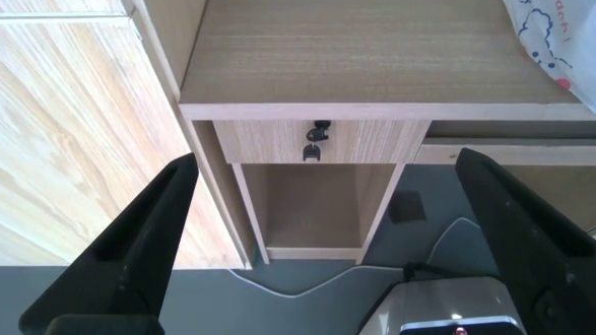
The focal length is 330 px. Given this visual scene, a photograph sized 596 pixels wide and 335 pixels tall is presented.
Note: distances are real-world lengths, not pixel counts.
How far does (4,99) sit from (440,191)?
44.20 inches

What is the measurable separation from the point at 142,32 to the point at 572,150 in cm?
58.2

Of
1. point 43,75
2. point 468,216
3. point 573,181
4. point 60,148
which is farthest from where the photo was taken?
point 468,216

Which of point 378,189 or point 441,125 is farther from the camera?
point 378,189

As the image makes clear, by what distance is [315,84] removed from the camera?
0.410 meters

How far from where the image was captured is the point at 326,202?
0.985m

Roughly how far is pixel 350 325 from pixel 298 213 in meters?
0.337

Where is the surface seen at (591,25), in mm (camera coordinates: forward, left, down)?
(347, -293, -142)

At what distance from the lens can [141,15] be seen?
322 millimetres

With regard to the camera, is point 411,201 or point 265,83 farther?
point 411,201

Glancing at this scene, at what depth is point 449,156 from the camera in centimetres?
50.9

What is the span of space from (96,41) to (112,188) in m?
0.303

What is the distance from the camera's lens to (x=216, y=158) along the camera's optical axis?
1.735 feet

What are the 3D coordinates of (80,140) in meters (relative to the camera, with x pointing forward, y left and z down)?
(0.451, 0.298, -0.037)

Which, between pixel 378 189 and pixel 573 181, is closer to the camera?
pixel 378 189

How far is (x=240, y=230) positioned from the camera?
0.744 metres

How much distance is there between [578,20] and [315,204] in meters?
0.720

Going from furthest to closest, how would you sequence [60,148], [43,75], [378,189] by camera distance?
[378,189], [60,148], [43,75]

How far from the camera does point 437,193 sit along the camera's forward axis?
3.721ft

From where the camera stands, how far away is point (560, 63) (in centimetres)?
39.1

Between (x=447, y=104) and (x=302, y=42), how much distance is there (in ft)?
0.661

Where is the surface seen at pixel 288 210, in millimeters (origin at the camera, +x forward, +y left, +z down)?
(968, 32, 126)

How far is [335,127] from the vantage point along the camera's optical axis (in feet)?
1.458
